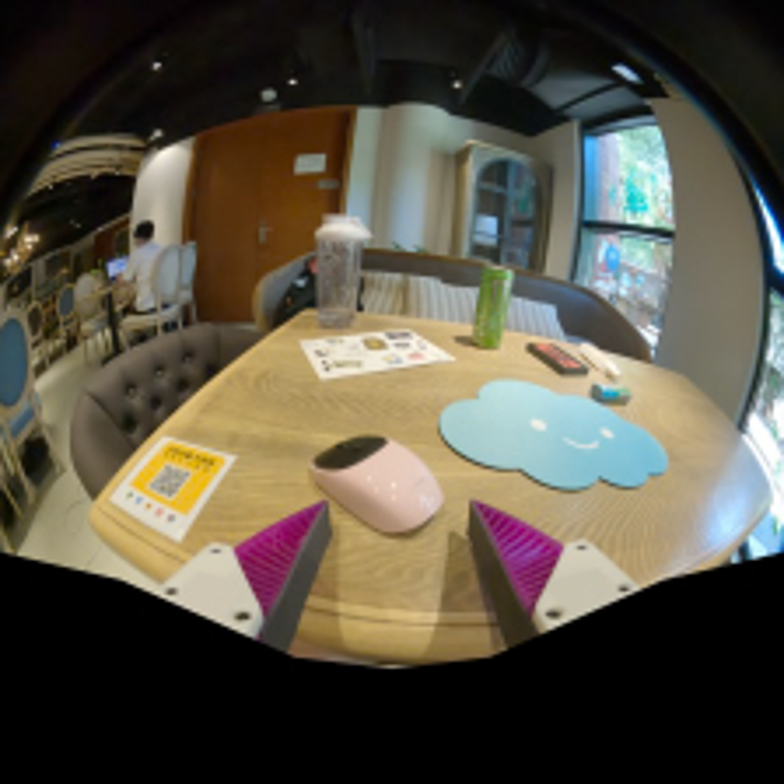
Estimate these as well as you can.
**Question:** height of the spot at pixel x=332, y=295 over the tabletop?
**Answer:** It's 6.8 cm up.

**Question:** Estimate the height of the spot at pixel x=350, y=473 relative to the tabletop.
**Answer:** Its height is 2.8 cm.

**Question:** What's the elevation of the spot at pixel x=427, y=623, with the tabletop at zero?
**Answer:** It's 0.0 cm up.

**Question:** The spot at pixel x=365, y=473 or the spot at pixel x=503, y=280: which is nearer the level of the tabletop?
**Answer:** It's the spot at pixel x=365, y=473.

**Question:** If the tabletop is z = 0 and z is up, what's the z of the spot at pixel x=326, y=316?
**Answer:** It's 2.5 cm up.

